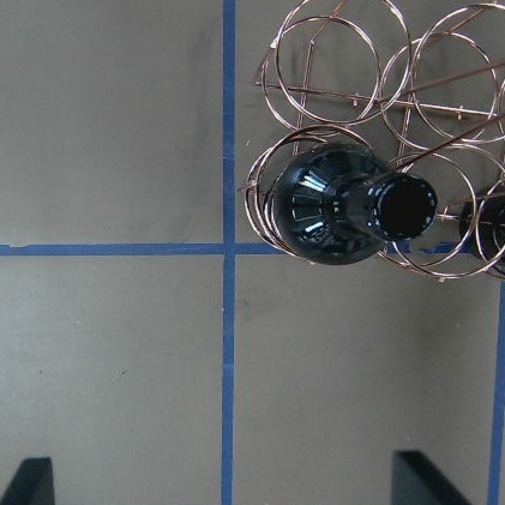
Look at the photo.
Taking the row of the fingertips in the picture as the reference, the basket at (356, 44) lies above it.
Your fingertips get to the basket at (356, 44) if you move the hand 13.6 centimeters right, 20.3 centimeters up and 32.9 centimeters forward.
